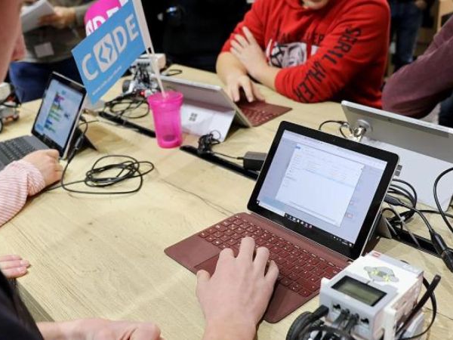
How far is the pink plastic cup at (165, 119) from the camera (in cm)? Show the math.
Endpoints: (167, 90), (166, 148)
Real span ≈ 17.6 cm
Span in the image = √((167 − 166)² + (148 − 90)²) = 58 px
Focal length ≈ 500 px
Distance from the camera = focal length × real span / span in the image = 500 × 17.6 / 58 = 151.7 cm
